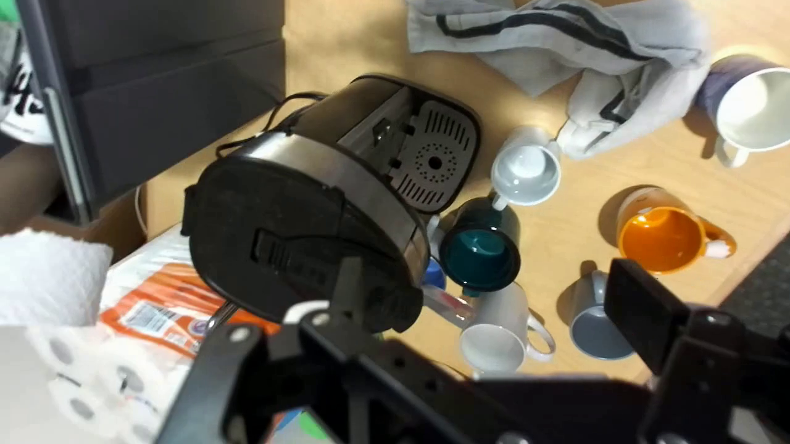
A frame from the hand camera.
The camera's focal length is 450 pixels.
<question>Compare the orange mug at pixel (668, 236) with the dark mug at pixel (478, 244): which one is closer to the camera?</question>
<answer>the orange mug</answer>
<question>What width must the gripper clear to close on the dark mug at pixel (478, 244)? Report lengths in cm.</question>
<answer>9.7 centimeters</answer>
<question>depth from camera for the white mug at pixel (495, 321)
Report lengths in cm.</question>
<answer>59.3 centimeters</answer>
<question>Give an estimate of the distance between the dark mug at pixel (478, 244) and the white mug at pixel (495, 321). Report lengths in cm.</question>
<answer>10.8 centimeters</answer>
